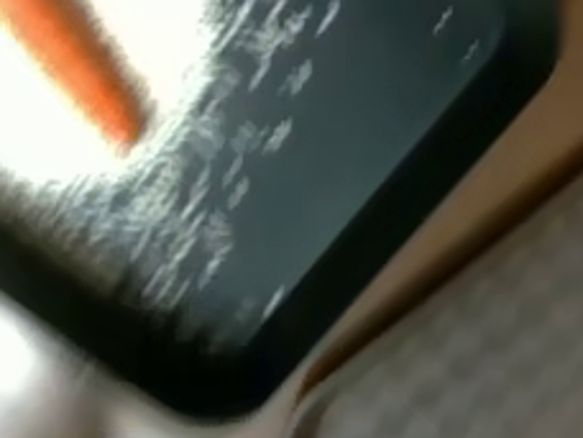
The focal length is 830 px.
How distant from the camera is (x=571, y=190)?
29.4 cm

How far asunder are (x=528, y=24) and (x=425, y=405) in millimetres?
150

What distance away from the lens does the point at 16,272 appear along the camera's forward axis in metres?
0.31

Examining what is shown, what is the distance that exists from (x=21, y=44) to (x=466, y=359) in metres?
0.20

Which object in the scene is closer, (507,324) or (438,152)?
(438,152)

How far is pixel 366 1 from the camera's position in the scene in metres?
0.28

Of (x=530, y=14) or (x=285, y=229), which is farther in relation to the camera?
(x=285, y=229)

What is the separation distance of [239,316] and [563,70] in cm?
14.8

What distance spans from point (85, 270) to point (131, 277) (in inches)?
0.63

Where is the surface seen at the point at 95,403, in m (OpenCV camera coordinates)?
(-0.072, 0.069, 0.325)

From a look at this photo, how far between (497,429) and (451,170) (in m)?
0.11

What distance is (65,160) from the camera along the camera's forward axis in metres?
0.30

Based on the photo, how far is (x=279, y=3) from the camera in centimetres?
28.2

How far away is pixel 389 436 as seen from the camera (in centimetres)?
32.6

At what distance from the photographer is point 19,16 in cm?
27.7

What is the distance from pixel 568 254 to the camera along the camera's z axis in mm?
303

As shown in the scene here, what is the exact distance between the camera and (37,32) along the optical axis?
279 mm

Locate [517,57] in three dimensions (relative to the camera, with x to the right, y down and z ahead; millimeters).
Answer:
(80, -57, 283)

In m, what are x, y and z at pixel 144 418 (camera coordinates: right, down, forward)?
(-0.054, 0.075, 0.326)

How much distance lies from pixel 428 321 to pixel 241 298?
70 millimetres
